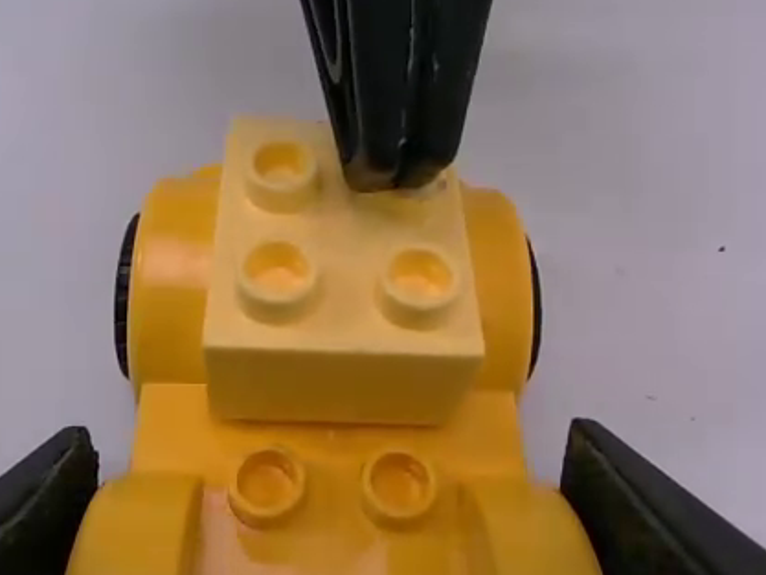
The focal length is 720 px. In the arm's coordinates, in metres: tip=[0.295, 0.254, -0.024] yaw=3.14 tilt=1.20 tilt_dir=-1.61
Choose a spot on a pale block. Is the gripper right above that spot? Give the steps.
Pale block: at (342, 372)
Going straight down, the gripper lands at: (332, 465)
Offset right in the picture ≈ 0.000 m
Offset up in the picture ≈ 0.005 m
Picture right, in the arm's axes = (cos(yaw), sin(yaw)) = (cos(3.14), sin(3.14)) = (-1.000, 0.002)
Picture up, in the arm's axes = (-sin(yaw), cos(yaw)) = (-0.002, -1.000)
Move = offset right * picture right + offset up * picture up = 0.000 * (-1.000, 0.002) + 0.005 * (-0.002, -1.000) = (0.000, -0.005) m
Goal = tip + move = (0.295, 0.254) + (0.000, -0.005) = (0.295, 0.249) m
Length of the move = sqrt(0.000^2 + (-0.005)^2) = 0.005 m
Lined up (within 0.02 m)? 0.005 < 0.02, so yes
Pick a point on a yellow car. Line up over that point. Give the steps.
Yellow car: at (335, 544)
Going straight down, the gripper lands at: (332, 465)
Offset right in the picture ≈ 0.000 m
Offset up in the picture ≈ -0.011 m
Picture right, in the arm's axes = (cos(yaw), sin(yaw)) = (cos(3.14), sin(3.14)) = (-1.000, 0.002)
Picture up, in the arm's axes = (-sin(yaw), cos(yaw)) = (-0.002, -1.000)
Move = offset right * picture right + offset up * picture up = 0.000 * (-1.000, 0.002) + (-0.011) * (-0.002, -1.000) = (0.000, 0.011) m
Goal = tip + move = (0.295, 0.254) + (0.000, 0.011) = (0.295, 0.265) m
Length of the move = sqrt(0.000^2 + 0.011^2) = 0.011 m
Lined up already (within 0.02 m)? 0.011 < 0.02, so yes
